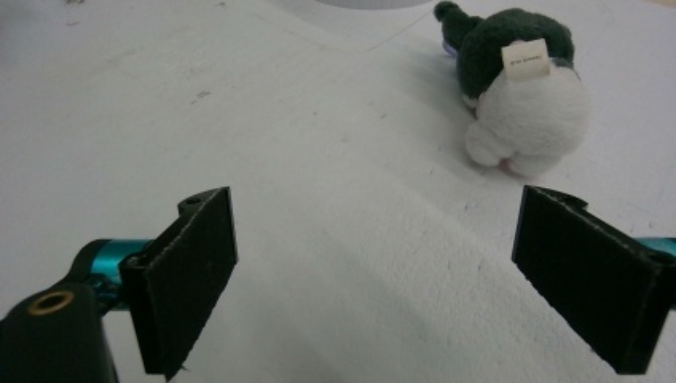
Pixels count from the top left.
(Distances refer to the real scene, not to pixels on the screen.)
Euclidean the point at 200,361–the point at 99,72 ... 24 centimeters.
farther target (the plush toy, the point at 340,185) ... The point at 340,185.
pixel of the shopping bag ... Not found.
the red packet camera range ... Not found.
